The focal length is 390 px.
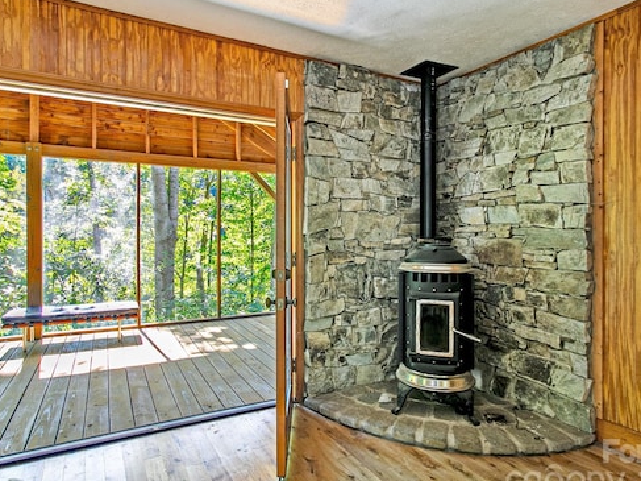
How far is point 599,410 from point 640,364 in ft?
1.32

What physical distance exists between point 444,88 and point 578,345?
231 cm

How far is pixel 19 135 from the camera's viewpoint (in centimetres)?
497

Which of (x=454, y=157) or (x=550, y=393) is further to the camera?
(x=454, y=157)

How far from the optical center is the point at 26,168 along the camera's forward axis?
4940 millimetres

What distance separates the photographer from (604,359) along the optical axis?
8.04ft

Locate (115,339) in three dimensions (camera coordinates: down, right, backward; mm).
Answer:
(1311, -2732, -5198)

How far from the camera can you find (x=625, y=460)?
2.29 metres

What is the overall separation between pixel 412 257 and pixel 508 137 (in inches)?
46.6

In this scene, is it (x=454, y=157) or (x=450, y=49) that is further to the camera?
(x=454, y=157)

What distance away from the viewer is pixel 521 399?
9.33 feet

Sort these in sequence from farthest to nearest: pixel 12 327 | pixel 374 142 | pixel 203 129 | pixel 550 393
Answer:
pixel 203 129, pixel 12 327, pixel 374 142, pixel 550 393

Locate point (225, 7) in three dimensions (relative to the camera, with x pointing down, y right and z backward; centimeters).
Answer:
(-138, -56, -229)

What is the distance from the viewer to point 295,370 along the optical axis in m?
3.02

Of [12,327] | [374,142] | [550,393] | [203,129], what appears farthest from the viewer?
[203,129]

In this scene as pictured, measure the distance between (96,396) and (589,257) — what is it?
12.5 feet

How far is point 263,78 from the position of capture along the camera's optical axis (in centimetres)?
284

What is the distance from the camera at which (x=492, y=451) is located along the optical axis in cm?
233

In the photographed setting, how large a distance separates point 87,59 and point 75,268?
4824mm

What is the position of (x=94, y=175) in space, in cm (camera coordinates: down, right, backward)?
(-103, -360, -618)

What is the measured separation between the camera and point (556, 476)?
2140 millimetres

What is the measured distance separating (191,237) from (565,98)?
6.05 meters
